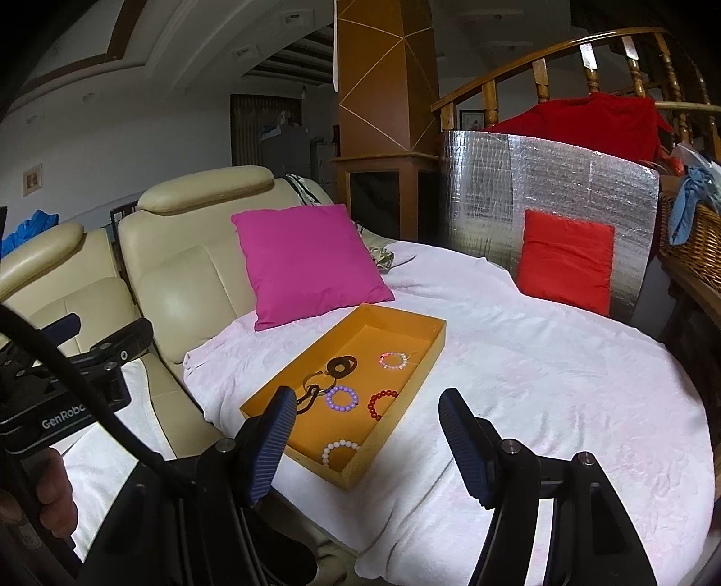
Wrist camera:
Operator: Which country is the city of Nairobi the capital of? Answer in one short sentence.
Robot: Nairobi is the capital of Kenya.
Operator: what is distance of the cream sofa located at (180, 271) to the camera
Roughly is fine.
Robot: The distance from the camera to the cream sofa located at (180, 271) is 65 cm.
Operator: How far away from the viewer does the point at (158, 291) sit? Roughly is fine.
Robot: The distance between the camera and the point at (158, 291) comes out to 61 cm.
Operator: closer to camera: the silver foil board located at (563, 180) or the white blanket located at (541, 361)?
Robot: Of the silver foil board located at (563, 180) and the white blanket located at (541, 361), the shallower in depth is the white blanket.
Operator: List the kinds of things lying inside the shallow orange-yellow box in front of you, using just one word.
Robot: Bracelets
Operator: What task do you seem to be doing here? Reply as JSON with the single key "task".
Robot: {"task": "picking up or arranging bracelets in a tray"}
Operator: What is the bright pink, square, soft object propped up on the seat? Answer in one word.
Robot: Cushion
